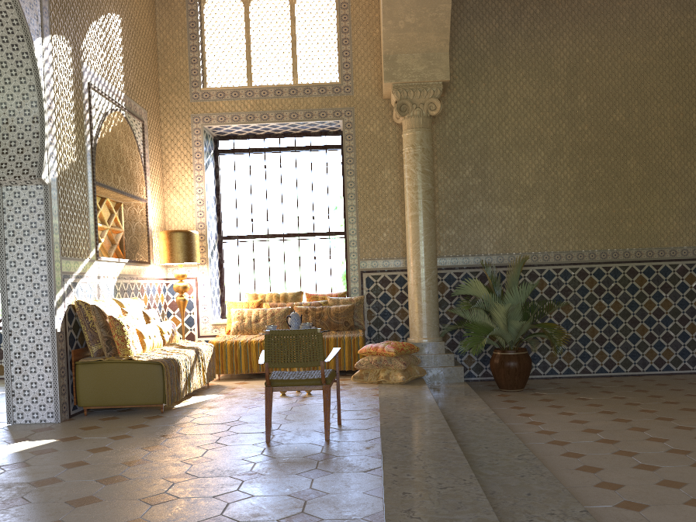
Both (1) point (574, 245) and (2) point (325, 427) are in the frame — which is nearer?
(2) point (325, 427)

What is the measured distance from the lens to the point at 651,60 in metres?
13.8

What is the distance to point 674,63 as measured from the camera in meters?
13.7

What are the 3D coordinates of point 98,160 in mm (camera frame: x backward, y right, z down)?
(-10731, -3836, -1541)

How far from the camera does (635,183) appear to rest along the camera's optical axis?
44.9 ft

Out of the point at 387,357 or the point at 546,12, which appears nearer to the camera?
the point at 387,357

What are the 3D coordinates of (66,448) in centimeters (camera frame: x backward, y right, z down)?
(-737, -305, 203)

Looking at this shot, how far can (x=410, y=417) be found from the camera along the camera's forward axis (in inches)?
329

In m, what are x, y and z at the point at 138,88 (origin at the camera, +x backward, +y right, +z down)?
(-12.86, -3.83, -3.16)

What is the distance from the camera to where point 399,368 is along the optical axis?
36.9 ft

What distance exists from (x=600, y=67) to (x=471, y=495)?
36.2 ft

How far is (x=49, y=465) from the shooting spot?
665 centimetres

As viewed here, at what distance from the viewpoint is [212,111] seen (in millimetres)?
14041

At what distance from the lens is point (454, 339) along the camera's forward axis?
13.7 m

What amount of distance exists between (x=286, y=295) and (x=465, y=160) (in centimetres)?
446

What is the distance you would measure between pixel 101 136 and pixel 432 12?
6.03 m

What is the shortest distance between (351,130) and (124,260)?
518 cm

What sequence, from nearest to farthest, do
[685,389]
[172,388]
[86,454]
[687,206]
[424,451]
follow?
[424,451] → [86,454] → [172,388] → [685,389] → [687,206]

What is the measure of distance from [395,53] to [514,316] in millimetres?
5253

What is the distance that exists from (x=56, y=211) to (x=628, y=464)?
25.2ft

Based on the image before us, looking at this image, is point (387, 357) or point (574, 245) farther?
point (574, 245)

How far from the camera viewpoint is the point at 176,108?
46.2 ft

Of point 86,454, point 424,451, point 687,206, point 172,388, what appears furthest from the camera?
point 687,206
